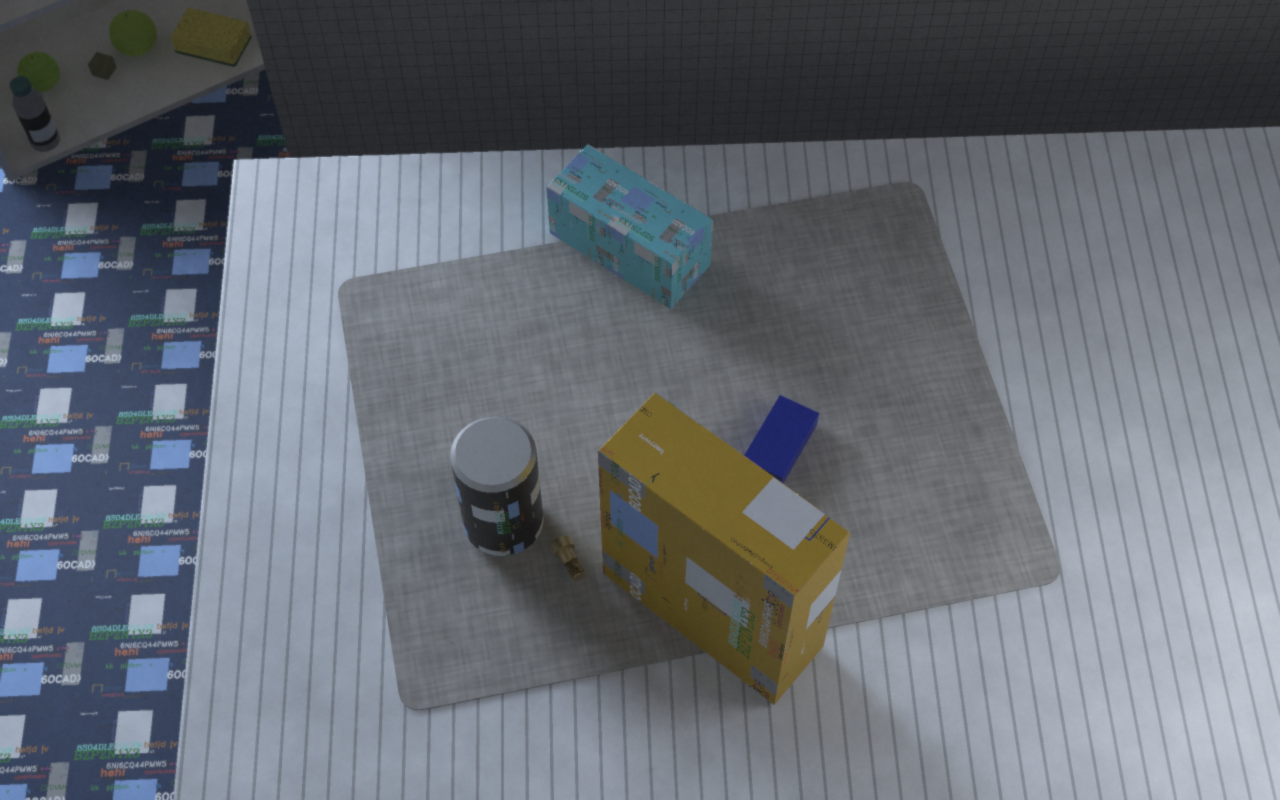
> How far away from the viewer does the can seen at [498, 485] sit?
1.3 m
> How much distance separates the camera from the box seen at [717, 546]?
1.2 m
> Depth of the block seen at [782, 437] from the viewer?
1.5 m
